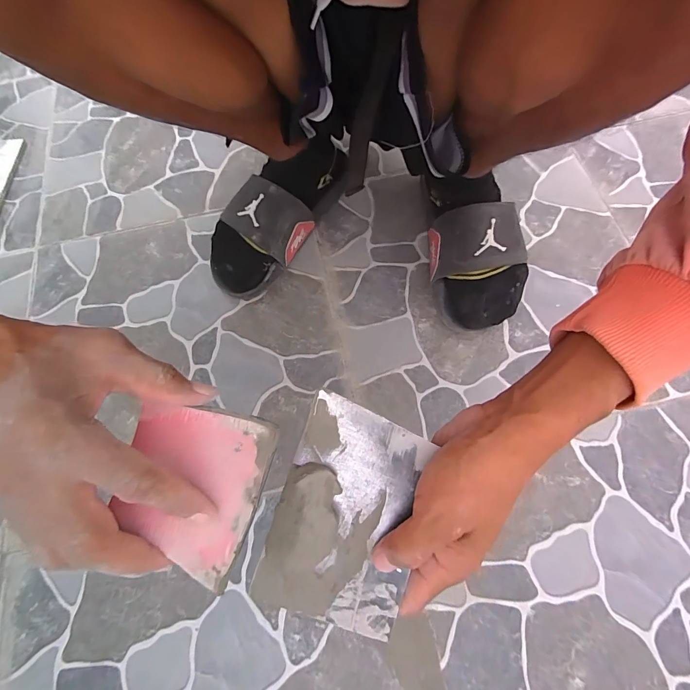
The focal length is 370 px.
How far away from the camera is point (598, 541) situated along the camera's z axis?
37.4 cm

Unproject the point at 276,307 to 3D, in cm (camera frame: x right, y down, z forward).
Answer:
(-9.0, -4.9, 49.0)

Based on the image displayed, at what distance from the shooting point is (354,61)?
0.32m

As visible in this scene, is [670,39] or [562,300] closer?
[670,39]

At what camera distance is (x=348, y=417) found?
0.25 metres

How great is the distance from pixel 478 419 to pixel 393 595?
121 millimetres

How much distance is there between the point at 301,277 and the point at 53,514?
0.38 metres

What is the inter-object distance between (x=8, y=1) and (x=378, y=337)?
38.8 cm

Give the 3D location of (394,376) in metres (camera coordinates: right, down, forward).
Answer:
(0.060, 0.038, 0.450)

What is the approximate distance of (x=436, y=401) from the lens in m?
0.44

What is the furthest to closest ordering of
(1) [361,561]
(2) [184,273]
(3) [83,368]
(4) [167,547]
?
(2) [184,273] → (1) [361,561] → (4) [167,547] → (3) [83,368]

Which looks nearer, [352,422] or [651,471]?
[352,422]

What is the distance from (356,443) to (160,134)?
63.1 cm

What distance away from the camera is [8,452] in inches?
6.27

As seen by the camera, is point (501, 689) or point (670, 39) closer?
point (670, 39)

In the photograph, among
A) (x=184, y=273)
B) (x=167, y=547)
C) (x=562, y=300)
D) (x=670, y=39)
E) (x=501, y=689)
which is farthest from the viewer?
(x=184, y=273)

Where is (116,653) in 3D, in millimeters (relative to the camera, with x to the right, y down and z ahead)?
(-218, 295, 357)

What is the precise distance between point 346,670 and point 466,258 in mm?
433

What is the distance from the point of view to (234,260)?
46.9cm

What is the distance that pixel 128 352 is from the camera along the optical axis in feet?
0.67

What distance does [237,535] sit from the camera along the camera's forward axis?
0.22 m

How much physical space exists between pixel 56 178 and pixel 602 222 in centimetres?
82.1

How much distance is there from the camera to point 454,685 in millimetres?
340
